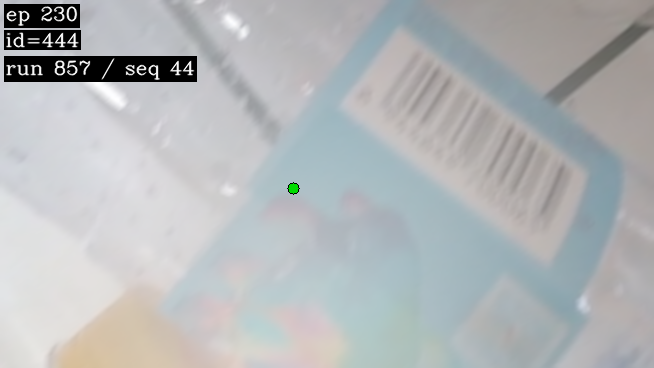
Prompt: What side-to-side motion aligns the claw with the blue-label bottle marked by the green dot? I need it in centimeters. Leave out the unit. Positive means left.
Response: 1.1

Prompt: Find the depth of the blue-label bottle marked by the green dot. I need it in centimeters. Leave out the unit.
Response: 10.7

